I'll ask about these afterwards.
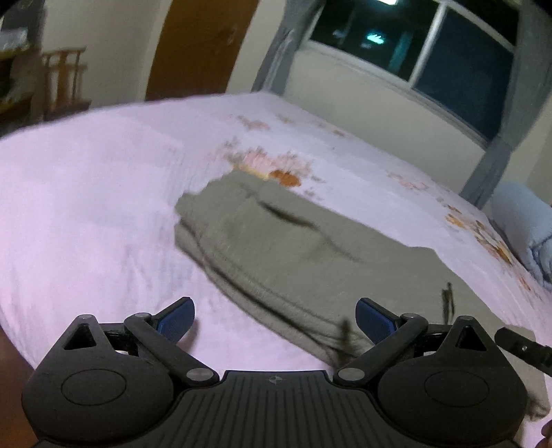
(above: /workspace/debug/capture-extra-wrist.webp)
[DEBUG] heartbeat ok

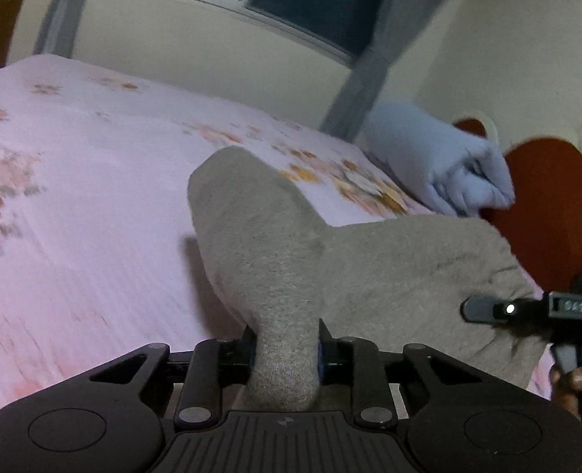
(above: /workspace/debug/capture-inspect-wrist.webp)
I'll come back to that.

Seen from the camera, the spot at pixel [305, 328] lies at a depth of 11.0 centimetres.
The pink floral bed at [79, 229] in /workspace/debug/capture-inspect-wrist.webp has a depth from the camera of 25.6 centimetres.
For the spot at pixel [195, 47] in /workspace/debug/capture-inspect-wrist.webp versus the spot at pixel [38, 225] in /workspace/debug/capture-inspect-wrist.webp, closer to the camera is the spot at pixel [38, 225] in /workspace/debug/capture-inspect-wrist.webp.
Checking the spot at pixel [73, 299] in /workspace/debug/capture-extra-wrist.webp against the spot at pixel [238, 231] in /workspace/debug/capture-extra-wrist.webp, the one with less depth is the spot at pixel [73, 299] in /workspace/debug/capture-extra-wrist.webp.
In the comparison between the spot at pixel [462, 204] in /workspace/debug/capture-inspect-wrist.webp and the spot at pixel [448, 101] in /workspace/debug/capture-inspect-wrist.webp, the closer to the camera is the spot at pixel [462, 204] in /workspace/debug/capture-inspect-wrist.webp.
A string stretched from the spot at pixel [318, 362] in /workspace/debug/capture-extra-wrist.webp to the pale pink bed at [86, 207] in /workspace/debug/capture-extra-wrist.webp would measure 25.7 centimetres.
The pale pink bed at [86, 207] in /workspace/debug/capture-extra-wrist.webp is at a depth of 21.1 centimetres.
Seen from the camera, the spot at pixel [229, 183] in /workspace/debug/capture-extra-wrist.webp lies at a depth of 26.2 centimetres.
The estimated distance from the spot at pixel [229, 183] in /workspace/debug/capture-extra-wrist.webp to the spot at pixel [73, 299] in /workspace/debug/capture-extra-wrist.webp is 18.6 centimetres.
